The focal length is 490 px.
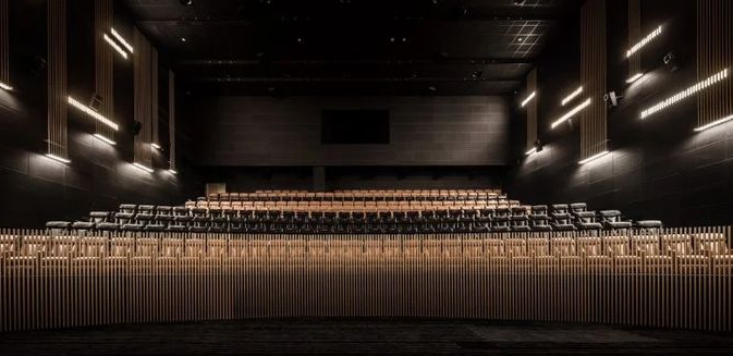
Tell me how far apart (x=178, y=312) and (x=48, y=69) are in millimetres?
4466

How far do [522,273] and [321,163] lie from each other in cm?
978

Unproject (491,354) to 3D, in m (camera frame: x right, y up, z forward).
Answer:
(1.06, -1.50, 4.22)

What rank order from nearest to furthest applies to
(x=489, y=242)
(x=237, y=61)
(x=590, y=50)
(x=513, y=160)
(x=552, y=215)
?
1. (x=489, y=242)
2. (x=552, y=215)
3. (x=590, y=50)
4. (x=237, y=61)
5. (x=513, y=160)

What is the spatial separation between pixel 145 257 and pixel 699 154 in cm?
751

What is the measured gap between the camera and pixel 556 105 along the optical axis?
11461mm

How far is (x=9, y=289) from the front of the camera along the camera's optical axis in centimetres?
511

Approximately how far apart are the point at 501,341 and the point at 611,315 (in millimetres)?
1787

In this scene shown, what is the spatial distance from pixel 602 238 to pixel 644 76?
362cm

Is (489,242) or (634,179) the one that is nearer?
(489,242)

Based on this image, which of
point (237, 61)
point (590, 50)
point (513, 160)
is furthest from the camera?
point (513, 160)

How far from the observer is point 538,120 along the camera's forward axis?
12649 millimetres

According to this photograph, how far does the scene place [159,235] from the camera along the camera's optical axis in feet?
20.8

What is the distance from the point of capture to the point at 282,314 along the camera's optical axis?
6503 millimetres

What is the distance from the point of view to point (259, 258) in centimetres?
660

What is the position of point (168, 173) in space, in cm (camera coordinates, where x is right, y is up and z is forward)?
(-502, 11, 1241)

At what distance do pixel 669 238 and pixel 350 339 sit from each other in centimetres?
370

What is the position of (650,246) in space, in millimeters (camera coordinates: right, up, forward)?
(3210, -776, 5629)

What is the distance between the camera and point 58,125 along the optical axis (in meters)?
7.75

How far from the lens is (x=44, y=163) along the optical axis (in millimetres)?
7377

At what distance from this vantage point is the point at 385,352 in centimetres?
430

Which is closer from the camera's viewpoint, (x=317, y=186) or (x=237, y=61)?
(x=237, y=61)

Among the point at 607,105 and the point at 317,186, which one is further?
the point at 317,186
